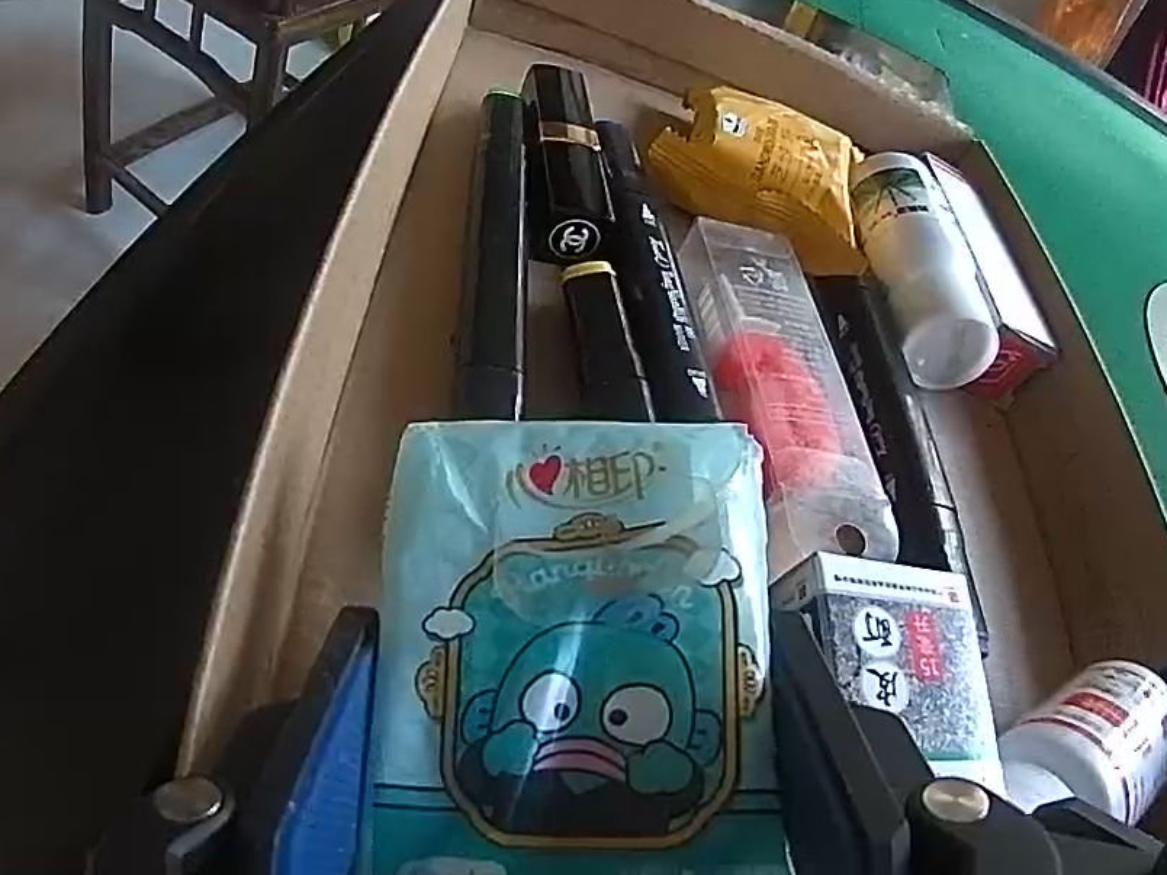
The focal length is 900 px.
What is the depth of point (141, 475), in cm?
15.3
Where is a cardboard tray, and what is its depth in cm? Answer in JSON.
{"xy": [1058, 510], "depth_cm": 22.2}
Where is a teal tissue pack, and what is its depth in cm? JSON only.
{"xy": [575, 797], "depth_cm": 9.5}
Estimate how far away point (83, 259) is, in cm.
112.9
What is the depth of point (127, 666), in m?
0.13
